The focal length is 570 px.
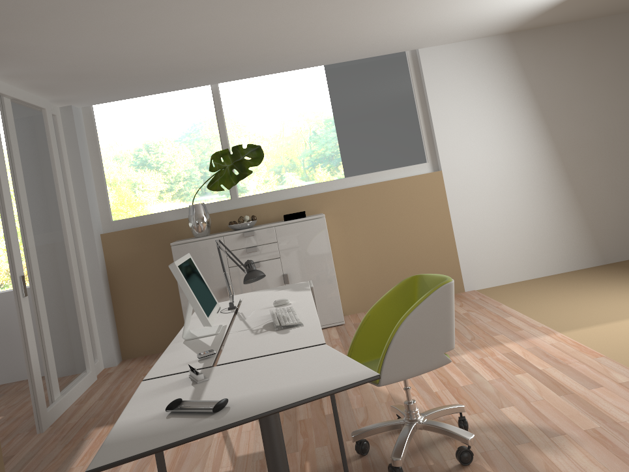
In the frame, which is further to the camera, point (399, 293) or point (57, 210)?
point (57, 210)

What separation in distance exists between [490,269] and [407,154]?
58.9 inches

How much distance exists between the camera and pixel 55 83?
468 cm

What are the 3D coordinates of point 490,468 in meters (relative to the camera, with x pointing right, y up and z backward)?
(0.78, -1.02, -2.69)

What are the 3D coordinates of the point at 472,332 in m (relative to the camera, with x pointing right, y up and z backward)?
(1.27, -0.76, -4.72)

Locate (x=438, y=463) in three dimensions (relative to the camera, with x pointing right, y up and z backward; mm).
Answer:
(577, -1052, -2814)

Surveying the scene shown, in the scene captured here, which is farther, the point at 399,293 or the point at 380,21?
the point at 380,21

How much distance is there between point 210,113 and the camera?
599 centimetres

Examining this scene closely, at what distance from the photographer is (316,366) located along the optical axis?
2.28 m

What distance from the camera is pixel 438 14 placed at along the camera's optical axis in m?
4.68

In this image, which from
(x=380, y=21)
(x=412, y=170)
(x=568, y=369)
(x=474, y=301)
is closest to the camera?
(x=568, y=369)

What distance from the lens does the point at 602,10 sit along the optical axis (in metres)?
5.71

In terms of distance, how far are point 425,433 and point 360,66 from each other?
4065mm

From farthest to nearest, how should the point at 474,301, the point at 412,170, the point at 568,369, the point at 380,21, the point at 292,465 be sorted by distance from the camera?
1. the point at 412,170
2. the point at 474,301
3. the point at 380,21
4. the point at 568,369
5. the point at 292,465

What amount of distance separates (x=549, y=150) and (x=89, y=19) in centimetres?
478

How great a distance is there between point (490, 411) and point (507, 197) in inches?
132

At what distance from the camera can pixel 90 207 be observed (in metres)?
5.75

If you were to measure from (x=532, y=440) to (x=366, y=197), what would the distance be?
11.5 ft

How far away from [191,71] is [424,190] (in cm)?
268

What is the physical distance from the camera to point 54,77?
178 inches

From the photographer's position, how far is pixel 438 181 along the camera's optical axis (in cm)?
606

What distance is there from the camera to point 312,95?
603 cm

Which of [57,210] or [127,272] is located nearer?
[57,210]
